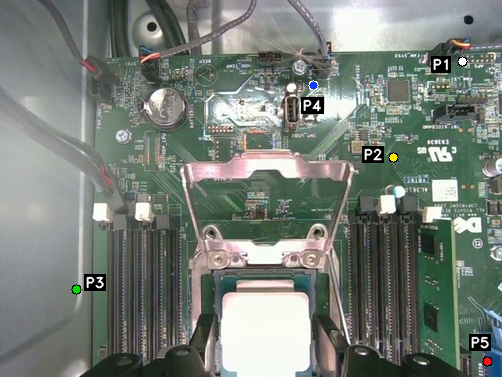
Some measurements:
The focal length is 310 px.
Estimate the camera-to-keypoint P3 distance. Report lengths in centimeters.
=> 15.3 cm
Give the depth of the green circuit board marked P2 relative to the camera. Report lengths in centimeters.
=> 16.2 cm
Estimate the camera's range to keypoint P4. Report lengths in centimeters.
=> 16.5 cm
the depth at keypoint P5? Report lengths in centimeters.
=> 15.3 cm
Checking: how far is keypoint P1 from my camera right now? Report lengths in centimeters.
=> 16.4 cm
